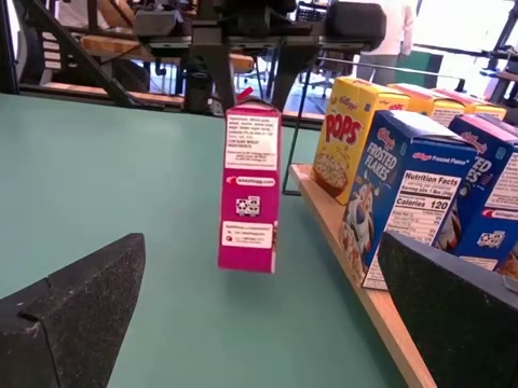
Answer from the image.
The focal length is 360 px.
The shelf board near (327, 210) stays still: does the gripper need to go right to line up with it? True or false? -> true
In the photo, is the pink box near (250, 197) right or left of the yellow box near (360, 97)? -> left
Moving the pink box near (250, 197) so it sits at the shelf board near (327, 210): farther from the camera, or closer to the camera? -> farther
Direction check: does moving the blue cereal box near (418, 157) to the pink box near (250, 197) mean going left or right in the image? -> left
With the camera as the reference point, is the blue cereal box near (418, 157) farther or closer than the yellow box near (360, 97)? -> closer
